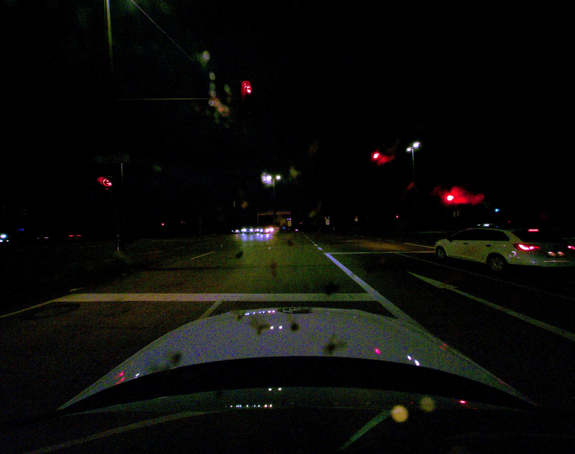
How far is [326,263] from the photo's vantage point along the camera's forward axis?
28.8 feet

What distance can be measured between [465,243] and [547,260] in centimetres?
212

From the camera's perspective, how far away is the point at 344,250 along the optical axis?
1337 centimetres

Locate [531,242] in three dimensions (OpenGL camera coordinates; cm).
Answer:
(670, -47, -601)

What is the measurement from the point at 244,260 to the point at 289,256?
7.54 feet

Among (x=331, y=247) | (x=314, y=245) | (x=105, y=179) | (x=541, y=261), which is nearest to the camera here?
(x=541, y=261)

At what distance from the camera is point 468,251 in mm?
7702

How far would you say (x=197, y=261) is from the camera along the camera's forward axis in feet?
31.5

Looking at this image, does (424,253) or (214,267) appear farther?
(424,253)

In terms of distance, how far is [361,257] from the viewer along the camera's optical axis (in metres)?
10.4

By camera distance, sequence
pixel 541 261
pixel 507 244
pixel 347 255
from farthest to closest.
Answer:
pixel 347 255 > pixel 507 244 > pixel 541 261

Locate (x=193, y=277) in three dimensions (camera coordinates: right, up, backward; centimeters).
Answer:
(-310, -160, -677)

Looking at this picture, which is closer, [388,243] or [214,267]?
[214,267]

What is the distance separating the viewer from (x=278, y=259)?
10072 mm

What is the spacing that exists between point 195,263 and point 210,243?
44.6 ft

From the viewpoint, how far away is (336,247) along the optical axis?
49.8ft

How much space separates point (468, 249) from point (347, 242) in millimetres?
12300

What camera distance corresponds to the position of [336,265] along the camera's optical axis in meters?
8.25

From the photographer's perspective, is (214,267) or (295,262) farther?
(295,262)

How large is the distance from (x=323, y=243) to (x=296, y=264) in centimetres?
1052

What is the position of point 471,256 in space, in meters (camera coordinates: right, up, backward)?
(6.36, -1.07, -7.60)

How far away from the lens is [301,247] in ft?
52.4

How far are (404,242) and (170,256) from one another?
1753cm
